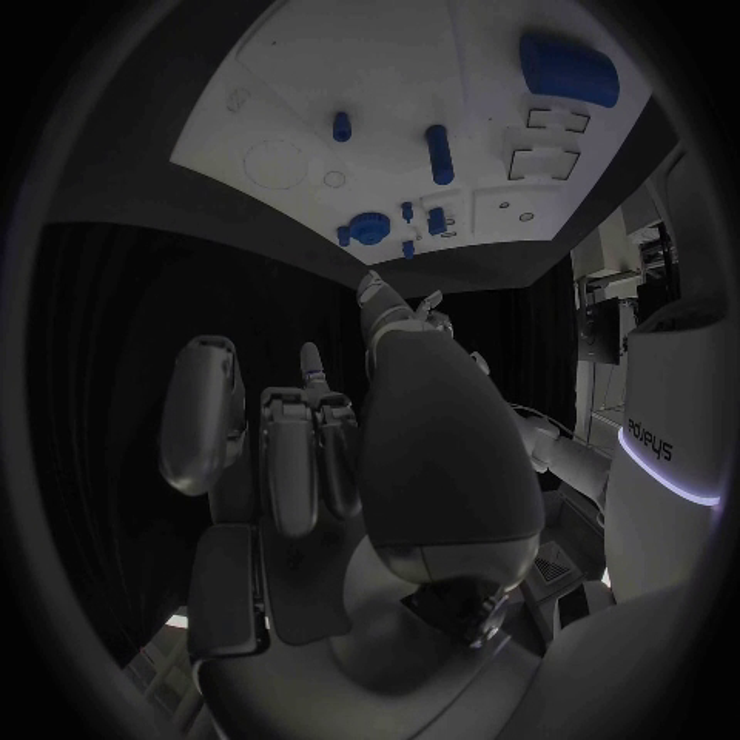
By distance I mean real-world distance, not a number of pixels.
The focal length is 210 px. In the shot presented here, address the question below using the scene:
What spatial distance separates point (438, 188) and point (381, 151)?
3.82 inches

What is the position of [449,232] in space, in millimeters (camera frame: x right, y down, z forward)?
(132, -172, 283)

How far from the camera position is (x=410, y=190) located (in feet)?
0.680

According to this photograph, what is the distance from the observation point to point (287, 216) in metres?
0.240

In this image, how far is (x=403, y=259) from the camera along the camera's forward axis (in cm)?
42.6

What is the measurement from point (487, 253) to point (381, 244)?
0.236m

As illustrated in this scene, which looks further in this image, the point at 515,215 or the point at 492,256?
the point at 492,256

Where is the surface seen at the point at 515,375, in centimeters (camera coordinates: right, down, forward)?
(99.2, 3.7, 115.5)

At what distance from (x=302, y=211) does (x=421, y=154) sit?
0.160 m

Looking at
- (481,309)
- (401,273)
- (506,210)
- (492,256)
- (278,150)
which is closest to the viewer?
(278,150)

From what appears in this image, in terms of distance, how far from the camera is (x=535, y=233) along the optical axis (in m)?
0.250

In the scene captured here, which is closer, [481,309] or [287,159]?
[287,159]

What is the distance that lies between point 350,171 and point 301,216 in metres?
0.100

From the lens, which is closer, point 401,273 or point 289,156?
point 289,156

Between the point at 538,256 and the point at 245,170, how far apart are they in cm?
54.8

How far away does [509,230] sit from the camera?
259mm

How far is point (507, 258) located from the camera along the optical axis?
0.381 metres

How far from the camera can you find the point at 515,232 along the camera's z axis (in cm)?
25.8

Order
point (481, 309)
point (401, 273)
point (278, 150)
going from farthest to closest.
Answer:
point (481, 309) → point (401, 273) → point (278, 150)

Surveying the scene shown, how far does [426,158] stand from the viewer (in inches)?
5.62

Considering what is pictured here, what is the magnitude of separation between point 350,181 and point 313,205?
0.059 metres

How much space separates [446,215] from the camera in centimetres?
24.1

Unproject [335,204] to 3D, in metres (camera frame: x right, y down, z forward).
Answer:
(-0.038, -0.165, 0.227)
